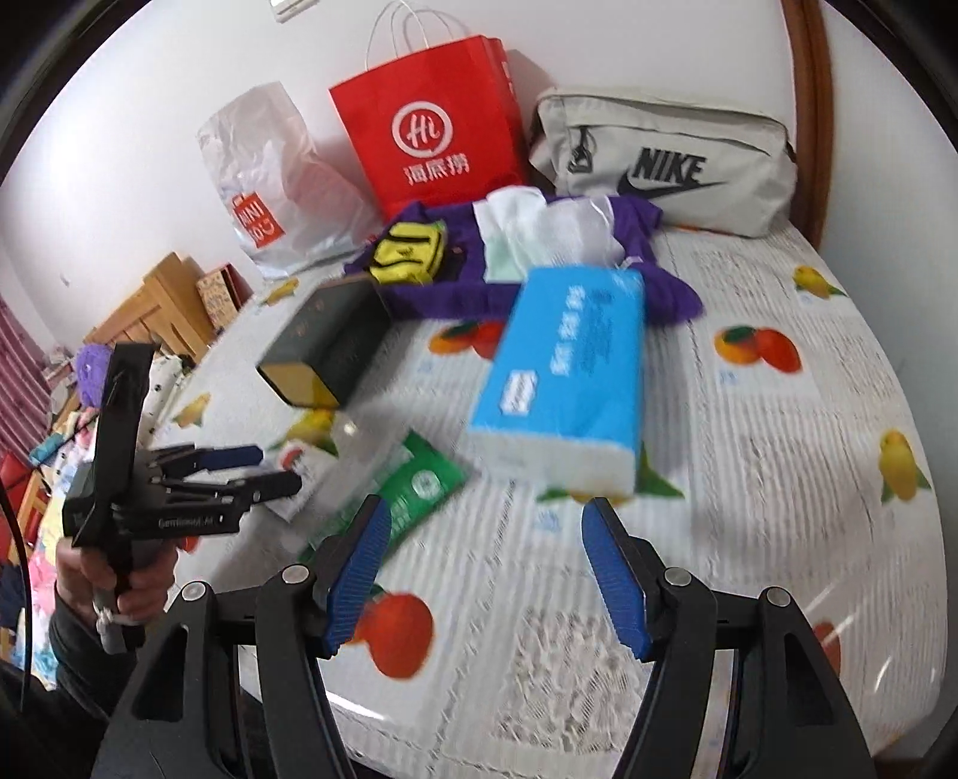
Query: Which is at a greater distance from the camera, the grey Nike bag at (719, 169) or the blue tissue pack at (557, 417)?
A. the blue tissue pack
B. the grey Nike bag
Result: B. the grey Nike bag
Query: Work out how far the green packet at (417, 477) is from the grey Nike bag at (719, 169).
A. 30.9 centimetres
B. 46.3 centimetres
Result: B. 46.3 centimetres
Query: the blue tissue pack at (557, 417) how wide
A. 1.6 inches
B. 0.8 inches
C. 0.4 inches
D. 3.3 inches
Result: D. 3.3 inches
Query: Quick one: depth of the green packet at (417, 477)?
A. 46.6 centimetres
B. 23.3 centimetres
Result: B. 23.3 centimetres
